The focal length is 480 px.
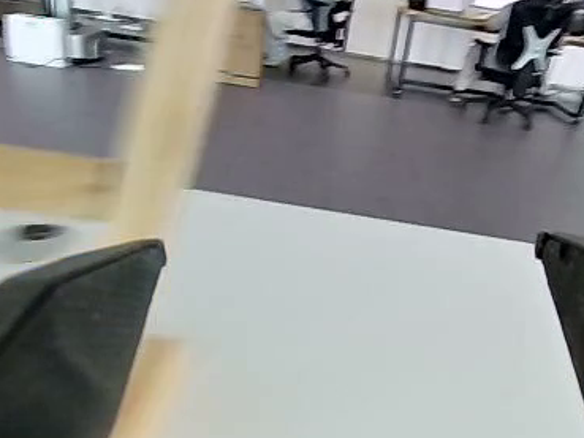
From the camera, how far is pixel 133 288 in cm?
9.5

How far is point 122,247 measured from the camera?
96 mm

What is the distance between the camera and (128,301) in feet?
0.31

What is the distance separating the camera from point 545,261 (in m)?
0.09

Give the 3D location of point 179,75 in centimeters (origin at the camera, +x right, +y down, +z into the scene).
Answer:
(-3.9, -5.1, 17.6)

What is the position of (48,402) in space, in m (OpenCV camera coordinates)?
(-0.032, 0.025, 0.072)

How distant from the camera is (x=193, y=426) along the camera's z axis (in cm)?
24.0

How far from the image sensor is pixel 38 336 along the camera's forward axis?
0.225 ft

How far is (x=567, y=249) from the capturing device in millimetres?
85

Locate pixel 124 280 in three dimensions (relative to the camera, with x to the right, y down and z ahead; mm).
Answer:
(-29, 11, 91)

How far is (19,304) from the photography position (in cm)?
6.9

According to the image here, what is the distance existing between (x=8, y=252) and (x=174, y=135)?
0.23m

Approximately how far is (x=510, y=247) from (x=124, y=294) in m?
0.37

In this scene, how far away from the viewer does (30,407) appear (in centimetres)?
6.8
